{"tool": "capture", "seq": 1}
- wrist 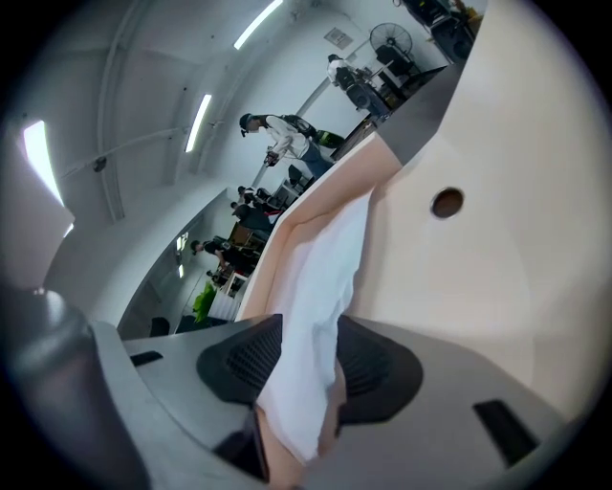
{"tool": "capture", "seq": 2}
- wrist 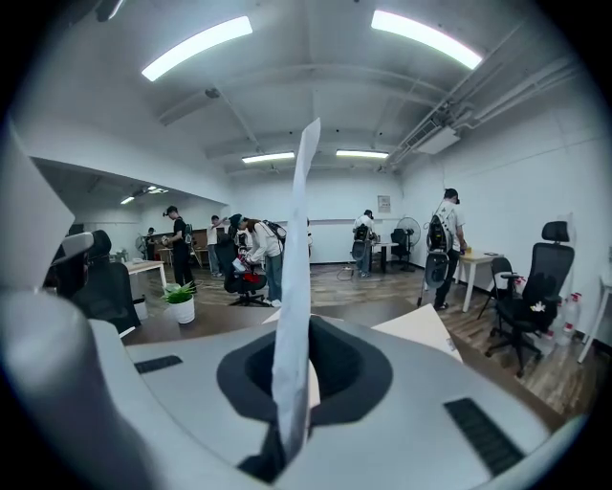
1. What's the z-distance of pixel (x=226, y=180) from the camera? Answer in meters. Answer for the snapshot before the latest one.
4.05
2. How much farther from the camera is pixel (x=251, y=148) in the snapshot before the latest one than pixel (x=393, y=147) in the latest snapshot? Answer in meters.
0.51
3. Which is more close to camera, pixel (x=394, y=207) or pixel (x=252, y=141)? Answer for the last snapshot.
pixel (x=252, y=141)
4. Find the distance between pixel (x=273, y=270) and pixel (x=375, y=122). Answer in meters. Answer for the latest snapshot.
3.64
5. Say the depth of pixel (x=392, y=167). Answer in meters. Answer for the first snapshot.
0.13
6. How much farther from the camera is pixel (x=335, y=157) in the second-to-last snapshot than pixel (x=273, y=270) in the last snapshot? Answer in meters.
1.17
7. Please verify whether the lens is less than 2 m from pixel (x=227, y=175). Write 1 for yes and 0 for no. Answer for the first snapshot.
0
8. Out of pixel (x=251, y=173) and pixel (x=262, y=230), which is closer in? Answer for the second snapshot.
pixel (x=262, y=230)
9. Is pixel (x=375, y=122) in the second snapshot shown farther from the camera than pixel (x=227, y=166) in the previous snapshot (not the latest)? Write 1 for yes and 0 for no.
0
